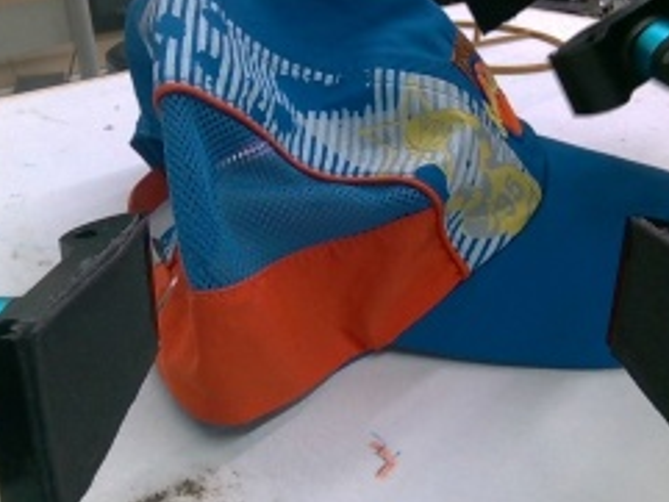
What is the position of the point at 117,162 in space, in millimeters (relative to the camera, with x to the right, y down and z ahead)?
(-114, -47, 313)

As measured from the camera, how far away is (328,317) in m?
0.181

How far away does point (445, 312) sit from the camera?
19.1cm

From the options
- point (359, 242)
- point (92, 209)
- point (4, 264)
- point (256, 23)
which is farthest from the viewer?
point (92, 209)

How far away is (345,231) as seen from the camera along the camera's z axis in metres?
0.174

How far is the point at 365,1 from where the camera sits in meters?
0.209

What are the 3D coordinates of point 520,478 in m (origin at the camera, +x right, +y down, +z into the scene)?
(0.047, 0.058, 0.158)

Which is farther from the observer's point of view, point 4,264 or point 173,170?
point 4,264

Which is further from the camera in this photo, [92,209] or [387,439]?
[92,209]

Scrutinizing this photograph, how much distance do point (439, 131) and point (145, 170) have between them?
17.6 centimetres

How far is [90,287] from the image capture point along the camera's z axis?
74 mm

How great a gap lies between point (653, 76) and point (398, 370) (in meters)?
0.110

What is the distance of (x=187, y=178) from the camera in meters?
0.155

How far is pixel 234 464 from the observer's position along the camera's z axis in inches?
6.27

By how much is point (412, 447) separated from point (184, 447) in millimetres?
61

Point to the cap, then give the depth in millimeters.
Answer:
(348, 178), 184 millimeters

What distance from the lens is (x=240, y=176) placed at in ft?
0.550

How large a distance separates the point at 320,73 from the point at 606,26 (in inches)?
3.57
